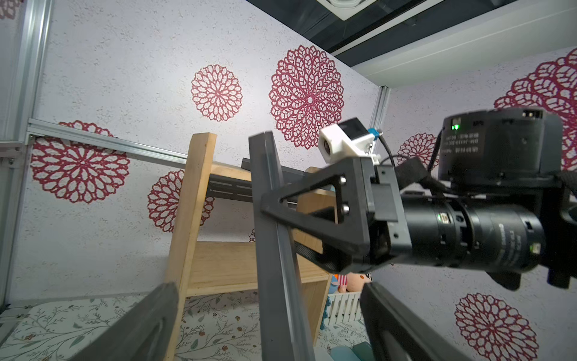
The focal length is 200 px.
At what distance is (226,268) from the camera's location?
1.575ft

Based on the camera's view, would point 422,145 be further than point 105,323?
Yes

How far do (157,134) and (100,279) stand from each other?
0.441 metres

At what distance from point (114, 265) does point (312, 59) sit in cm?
96.3

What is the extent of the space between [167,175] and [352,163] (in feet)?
2.127

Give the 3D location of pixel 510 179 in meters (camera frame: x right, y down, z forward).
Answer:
(0.170, 0.000, 0.145)

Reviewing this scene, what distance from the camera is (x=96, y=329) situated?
1.570 feet

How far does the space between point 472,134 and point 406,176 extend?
0.229ft

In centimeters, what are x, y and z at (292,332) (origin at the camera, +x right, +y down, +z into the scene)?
(1.2, 9.3, 13.0)

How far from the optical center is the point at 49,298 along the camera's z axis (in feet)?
1.753

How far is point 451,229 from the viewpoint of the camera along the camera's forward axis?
0.484 ft

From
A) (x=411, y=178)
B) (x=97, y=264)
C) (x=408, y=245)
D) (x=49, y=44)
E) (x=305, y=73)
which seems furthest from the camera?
(x=305, y=73)

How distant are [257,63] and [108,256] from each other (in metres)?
0.747

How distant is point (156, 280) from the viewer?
2.218ft

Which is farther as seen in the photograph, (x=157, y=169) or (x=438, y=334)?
(x=157, y=169)

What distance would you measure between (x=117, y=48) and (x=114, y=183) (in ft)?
1.148

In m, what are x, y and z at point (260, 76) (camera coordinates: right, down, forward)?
(-0.051, -0.340, 0.718)

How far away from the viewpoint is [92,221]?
1.907ft

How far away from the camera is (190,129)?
2.138 feet

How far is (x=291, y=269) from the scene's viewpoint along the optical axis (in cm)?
15.0

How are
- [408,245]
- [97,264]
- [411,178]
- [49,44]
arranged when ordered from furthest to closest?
1. [97,264]
2. [49,44]
3. [411,178]
4. [408,245]

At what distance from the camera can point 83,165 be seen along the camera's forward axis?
0.554 metres

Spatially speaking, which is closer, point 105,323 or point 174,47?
point 105,323
